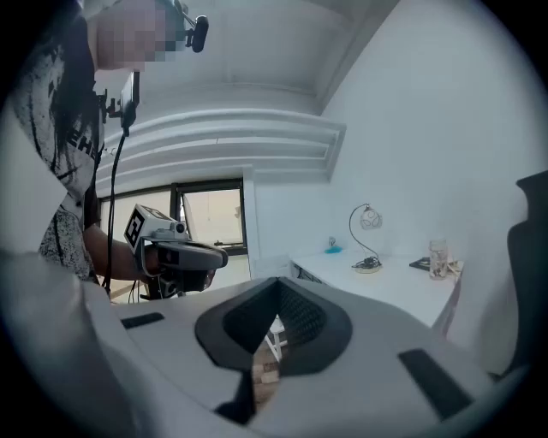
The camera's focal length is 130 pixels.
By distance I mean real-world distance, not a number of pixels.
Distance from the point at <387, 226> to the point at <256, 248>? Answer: 45.4 in
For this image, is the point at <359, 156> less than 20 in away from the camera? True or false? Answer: false
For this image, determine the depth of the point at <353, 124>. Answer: 38.1 in
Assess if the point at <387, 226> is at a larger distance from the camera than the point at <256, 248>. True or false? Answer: false
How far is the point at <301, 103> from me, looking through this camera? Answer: 54.3 in
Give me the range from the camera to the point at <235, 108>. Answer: 47.0 in
